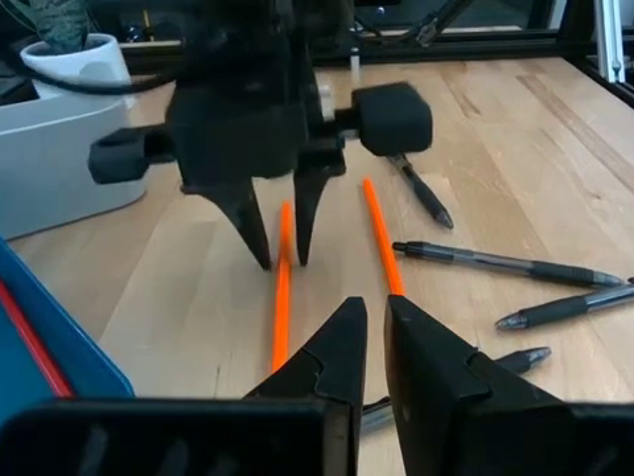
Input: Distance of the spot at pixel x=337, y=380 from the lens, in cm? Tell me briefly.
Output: That's 6.3 cm.
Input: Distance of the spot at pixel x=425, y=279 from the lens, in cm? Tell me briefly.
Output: That's 26.8 cm.
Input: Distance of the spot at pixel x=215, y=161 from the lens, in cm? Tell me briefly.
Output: That's 18.5 cm.
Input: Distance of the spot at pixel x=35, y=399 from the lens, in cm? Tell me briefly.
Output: That's 22.0 cm.
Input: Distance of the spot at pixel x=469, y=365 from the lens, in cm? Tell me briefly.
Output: That's 6.6 cm.
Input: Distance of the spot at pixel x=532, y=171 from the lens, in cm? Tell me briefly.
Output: That's 36.2 cm.
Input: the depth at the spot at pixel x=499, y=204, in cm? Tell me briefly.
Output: The spot at pixel x=499, y=204 sits about 32.7 cm away.
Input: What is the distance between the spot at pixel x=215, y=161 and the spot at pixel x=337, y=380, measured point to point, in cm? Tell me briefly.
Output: I get 14.1 cm.
